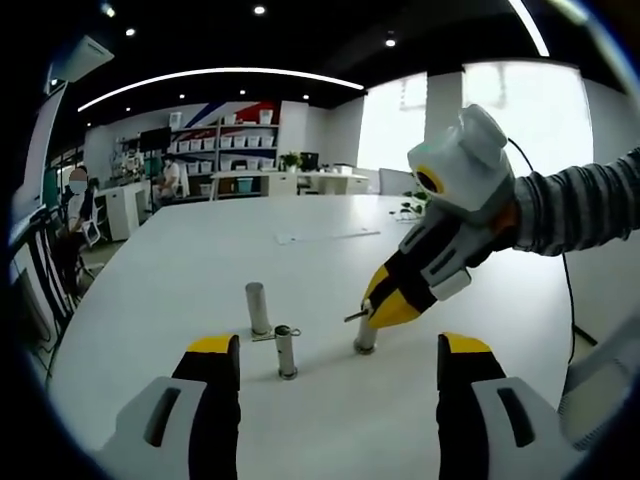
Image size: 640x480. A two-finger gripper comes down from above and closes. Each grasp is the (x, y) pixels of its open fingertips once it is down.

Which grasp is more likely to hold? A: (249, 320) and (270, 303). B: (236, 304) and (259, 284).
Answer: A

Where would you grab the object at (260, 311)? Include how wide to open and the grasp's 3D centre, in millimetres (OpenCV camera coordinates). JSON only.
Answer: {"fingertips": [[238, 311], [276, 308]], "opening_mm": 41, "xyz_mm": [-81, 69, 208]}

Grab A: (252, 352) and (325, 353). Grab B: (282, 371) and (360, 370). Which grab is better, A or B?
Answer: A

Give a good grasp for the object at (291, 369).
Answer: [[263, 338], [310, 372]]

